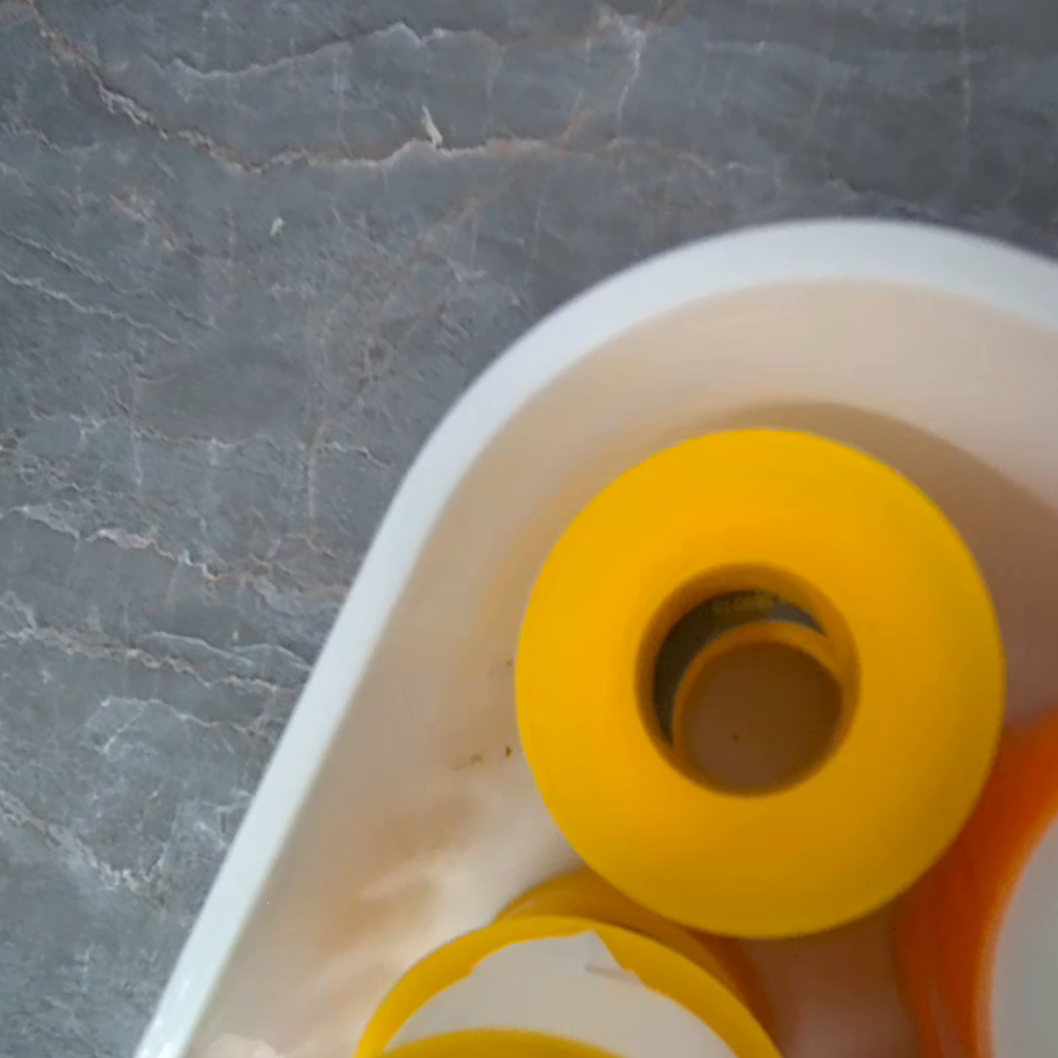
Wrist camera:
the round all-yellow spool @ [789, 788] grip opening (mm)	57
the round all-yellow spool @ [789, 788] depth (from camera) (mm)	108
